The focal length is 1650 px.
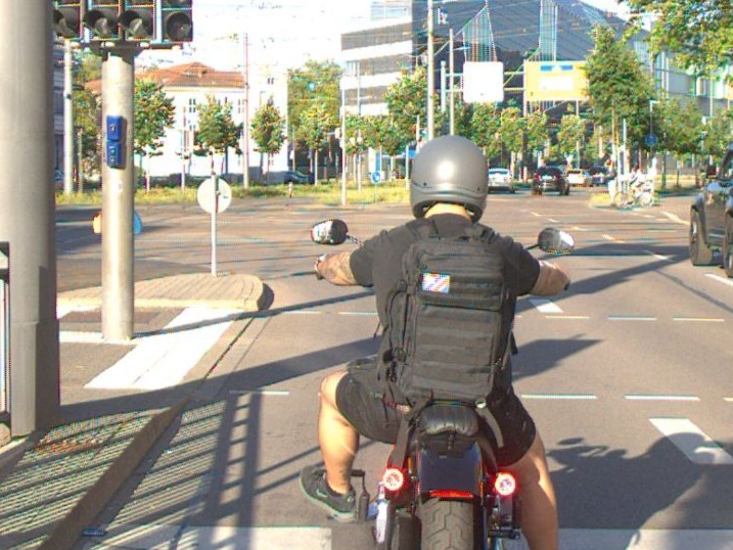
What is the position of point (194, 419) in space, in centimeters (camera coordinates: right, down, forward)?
(-101, 81, 988)

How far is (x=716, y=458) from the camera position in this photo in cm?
883

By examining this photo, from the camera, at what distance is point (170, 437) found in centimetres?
926

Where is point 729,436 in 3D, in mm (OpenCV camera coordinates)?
(2084, 880, 9482)

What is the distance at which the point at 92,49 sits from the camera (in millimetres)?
13927

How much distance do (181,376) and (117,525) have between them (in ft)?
15.2

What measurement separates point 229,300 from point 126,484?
926cm

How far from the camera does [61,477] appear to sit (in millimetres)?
7560

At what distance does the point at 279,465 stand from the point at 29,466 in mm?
1302

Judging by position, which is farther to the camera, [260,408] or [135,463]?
[260,408]

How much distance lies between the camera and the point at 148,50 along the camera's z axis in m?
14.0

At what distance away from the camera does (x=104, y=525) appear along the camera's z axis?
282 inches

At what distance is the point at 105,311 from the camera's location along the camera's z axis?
55.2 ft

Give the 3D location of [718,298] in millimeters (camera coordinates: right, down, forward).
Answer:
(4194, 262, 19618)

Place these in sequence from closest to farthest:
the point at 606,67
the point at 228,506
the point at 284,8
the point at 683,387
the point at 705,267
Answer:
1. the point at 228,506
2. the point at 683,387
3. the point at 705,267
4. the point at 284,8
5. the point at 606,67

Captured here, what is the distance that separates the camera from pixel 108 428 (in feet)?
28.8

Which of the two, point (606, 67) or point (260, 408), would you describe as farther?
point (606, 67)

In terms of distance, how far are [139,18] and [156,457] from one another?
224 inches

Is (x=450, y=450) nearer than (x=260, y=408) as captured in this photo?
Yes

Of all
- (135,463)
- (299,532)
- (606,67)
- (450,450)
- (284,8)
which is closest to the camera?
(450,450)

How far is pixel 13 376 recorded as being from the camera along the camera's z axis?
333 inches

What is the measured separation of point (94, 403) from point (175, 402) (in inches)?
19.9

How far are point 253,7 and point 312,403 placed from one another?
34.1 meters
